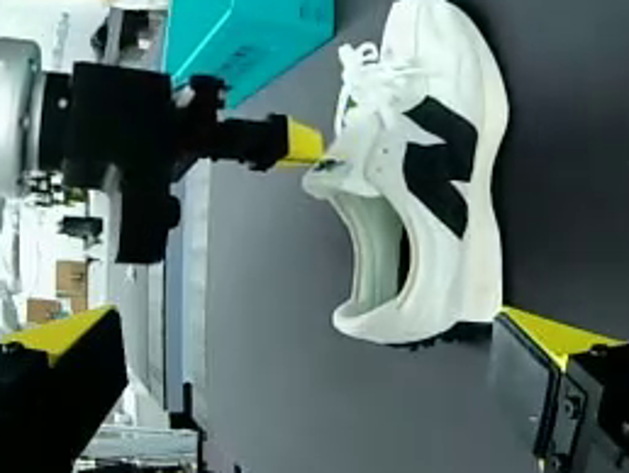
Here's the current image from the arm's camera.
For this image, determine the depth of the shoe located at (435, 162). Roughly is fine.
It's 36 cm away.
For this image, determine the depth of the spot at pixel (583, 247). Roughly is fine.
It's 32 cm away.
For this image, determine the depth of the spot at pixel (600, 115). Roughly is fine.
It's 30 cm away.
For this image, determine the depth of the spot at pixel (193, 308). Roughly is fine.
It's 111 cm away.
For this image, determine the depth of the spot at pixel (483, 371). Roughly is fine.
It's 39 cm away.
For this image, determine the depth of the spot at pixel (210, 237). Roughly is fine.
It's 101 cm away.
